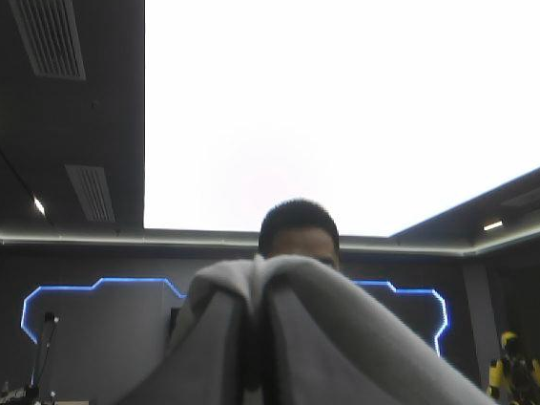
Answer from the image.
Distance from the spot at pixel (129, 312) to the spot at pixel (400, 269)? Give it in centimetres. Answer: Approximately 269.3 cm
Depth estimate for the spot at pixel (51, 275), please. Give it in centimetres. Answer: Approximately 450.5 cm
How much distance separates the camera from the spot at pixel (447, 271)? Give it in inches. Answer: Approximately 194.7 in
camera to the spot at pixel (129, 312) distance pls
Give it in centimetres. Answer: Approximately 424.2 cm
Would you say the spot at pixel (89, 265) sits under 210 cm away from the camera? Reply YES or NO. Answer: NO
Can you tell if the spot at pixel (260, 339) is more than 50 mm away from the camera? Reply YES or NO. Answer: YES
